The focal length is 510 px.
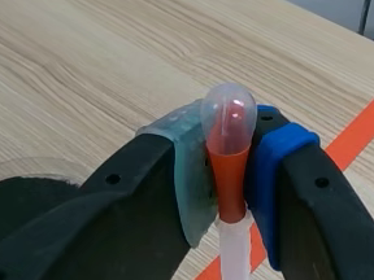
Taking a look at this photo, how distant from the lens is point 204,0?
468 millimetres

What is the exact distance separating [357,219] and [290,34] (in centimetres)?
37.7

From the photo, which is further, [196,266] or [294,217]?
[196,266]

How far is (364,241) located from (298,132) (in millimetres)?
35

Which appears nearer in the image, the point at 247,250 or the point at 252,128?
the point at 252,128

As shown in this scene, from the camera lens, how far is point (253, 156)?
104 millimetres

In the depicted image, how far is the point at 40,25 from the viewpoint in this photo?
0.433 m

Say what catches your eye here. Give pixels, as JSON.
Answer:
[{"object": "clear plastic dropper", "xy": [232, 257]}]

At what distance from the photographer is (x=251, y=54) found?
408mm

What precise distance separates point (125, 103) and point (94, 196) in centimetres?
28.4

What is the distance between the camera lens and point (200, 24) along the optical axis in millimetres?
440

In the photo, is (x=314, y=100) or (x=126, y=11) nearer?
(x=314, y=100)

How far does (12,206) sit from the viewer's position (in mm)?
299

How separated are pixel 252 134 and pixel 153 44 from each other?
323mm

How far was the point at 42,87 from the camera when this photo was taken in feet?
1.236

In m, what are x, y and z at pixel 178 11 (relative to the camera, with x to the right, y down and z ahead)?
(-0.007, -0.115, 0.454)

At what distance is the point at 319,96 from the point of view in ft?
1.222

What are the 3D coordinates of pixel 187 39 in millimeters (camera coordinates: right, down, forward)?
(1, -83, 422)
